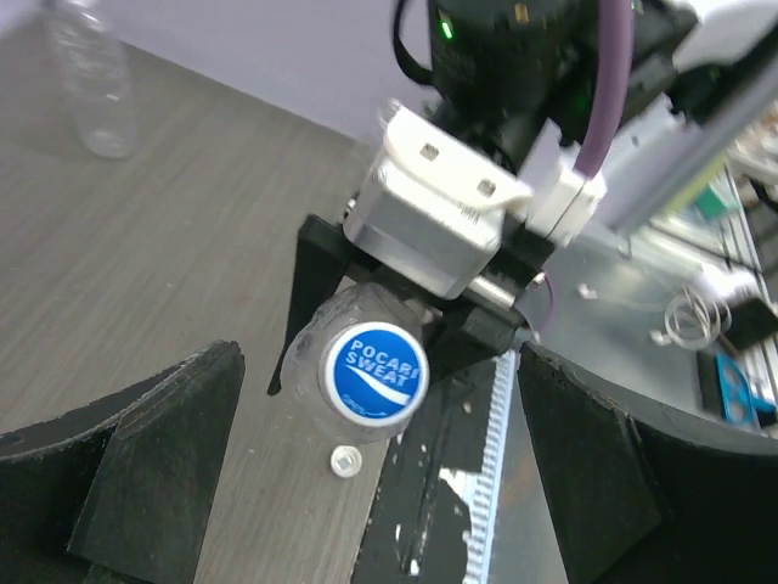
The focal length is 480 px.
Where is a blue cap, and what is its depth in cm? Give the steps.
Position in the image: (377, 368)
Opposite edges: (323, 374), (428, 374)
Span in pixels = 428 - 323 = 105 px
True span: about 2.9 cm
Distance = focal length * true span / span in pixels = 480 * 2.9 / 105 = 13.3 cm
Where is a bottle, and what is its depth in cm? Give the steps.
Position in the image: (90, 55)
Opposite edges: (64, 84), (127, 66)
Span in pixels = sqrt((127 - 64)^2 + (84 - 66)^2) = 66 px
True span: about 7.2 cm
Distance = focal length * true span / span in pixels = 480 * 7.2 / 66 = 52.4 cm
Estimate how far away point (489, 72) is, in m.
0.18
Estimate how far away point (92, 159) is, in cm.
60.1
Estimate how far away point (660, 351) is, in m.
0.69
